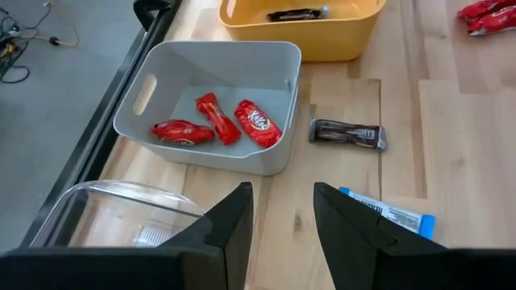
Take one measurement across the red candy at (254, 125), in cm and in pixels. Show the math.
Actual size ~ 3.3 cm
Endpoints: (246, 133), (266, 115)
Apparent size = sqrt((266 - 246)**2 + (133 - 115)**2) = 27 px
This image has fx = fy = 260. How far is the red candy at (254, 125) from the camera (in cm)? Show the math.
Distance = focal length * actual size / apparent size = 260 * 3.3 / 27 = 31.8 cm
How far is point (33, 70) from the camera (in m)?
1.999
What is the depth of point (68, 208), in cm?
32.6
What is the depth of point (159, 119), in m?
0.349
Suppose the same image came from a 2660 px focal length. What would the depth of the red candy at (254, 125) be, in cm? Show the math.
Distance = focal length * actual size / apparent size = 2660 * 3.3 / 27 = 325.1 cm
